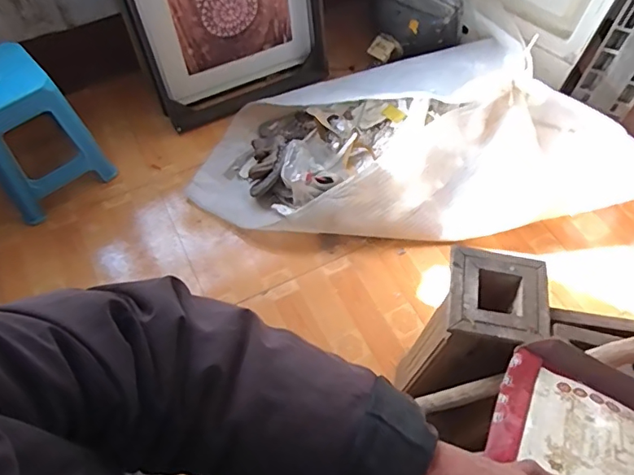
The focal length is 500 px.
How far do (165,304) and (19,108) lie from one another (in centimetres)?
144.1

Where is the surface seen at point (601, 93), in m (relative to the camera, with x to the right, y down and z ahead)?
(1.040, -0.526, 1.866)

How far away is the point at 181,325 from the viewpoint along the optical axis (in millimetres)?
368

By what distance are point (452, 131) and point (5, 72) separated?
1.462 meters

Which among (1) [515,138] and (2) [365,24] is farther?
(2) [365,24]

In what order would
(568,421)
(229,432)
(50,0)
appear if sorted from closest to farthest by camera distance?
(229,432) < (568,421) < (50,0)

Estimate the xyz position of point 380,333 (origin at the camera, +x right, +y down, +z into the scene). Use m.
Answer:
(0.210, 0.320, 1.662)

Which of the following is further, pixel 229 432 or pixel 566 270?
pixel 566 270

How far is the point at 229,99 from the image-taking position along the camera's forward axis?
213.9 centimetres

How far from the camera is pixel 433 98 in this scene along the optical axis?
6.140ft

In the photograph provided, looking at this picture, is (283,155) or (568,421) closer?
(568,421)

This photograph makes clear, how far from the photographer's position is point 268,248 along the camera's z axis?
5.915 feet

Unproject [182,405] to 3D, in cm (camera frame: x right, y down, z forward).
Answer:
(-9.7, 12.1, 35.7)

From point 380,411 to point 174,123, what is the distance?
189.2 centimetres

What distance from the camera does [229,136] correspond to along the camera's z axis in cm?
198.9

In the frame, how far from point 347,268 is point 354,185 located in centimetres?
28.9

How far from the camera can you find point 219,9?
1.873 meters

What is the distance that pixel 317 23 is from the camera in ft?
6.906

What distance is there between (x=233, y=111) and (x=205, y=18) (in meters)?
0.394

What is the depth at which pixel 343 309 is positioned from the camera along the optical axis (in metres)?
1.701

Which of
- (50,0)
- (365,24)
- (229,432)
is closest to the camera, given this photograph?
(229,432)

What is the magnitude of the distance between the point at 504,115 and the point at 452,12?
55.6cm

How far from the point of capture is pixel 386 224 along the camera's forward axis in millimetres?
1769
